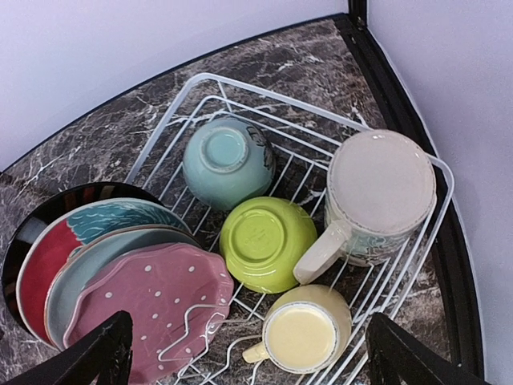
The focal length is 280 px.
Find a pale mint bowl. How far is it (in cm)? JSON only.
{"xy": [228, 158], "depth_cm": 29.0}
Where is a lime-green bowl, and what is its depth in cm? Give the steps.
Position in the image: (268, 233)
Edges: (246, 287), (283, 200)
Apparent span = √((283 − 246)² + (287 − 200)²) = 95 px
Real span ≈ 9.9 cm
Distance = focal length × real span / apparent span = 280 × 9.9 / 95 = 29.2 cm
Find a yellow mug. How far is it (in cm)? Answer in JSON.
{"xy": [307, 324], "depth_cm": 18.0}
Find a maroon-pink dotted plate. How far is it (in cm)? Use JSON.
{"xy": [154, 284], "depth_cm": 23.3}
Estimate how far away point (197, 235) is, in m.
0.375
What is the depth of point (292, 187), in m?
0.354
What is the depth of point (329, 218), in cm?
20.2
